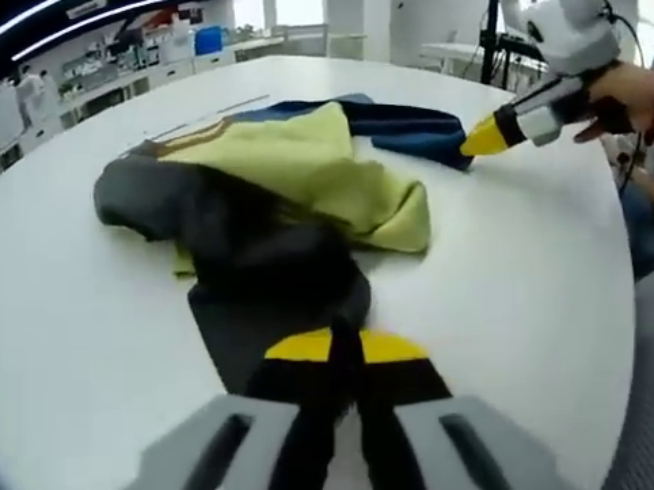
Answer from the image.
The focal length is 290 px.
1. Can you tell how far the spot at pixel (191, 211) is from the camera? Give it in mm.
156mm.
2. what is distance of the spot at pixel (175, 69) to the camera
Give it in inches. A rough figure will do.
68in.
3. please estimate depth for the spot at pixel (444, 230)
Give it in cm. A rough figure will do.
19cm.
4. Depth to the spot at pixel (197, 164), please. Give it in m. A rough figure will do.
0.16m.
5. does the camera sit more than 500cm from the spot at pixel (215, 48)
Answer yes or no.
No.
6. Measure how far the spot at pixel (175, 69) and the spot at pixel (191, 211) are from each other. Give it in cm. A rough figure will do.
236cm.
